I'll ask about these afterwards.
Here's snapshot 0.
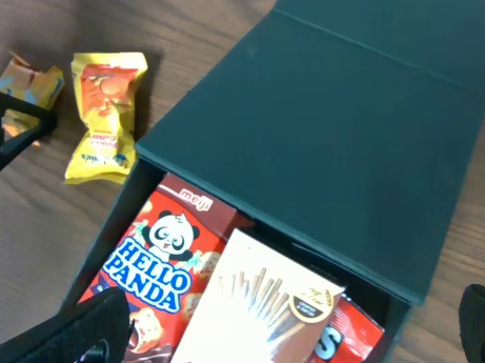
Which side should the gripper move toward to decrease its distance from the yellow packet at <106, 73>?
Left

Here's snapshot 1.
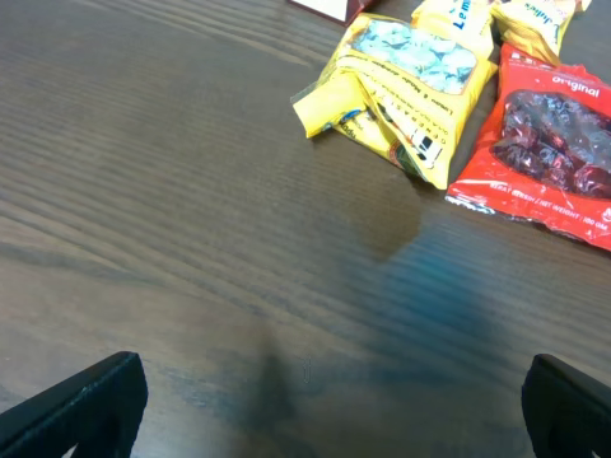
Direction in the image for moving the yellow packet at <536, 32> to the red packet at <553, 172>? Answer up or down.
Down

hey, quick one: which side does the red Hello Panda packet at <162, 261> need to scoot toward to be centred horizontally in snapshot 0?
Right

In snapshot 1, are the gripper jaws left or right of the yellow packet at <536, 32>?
Left

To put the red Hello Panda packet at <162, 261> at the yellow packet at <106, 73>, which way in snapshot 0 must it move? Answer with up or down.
Up

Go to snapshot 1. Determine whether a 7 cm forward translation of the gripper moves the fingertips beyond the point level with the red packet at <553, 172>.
No

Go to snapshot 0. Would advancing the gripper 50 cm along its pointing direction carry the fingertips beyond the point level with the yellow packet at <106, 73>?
Yes

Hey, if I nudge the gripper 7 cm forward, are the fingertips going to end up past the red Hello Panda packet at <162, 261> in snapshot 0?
No

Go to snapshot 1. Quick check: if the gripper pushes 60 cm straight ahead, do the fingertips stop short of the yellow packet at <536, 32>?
No

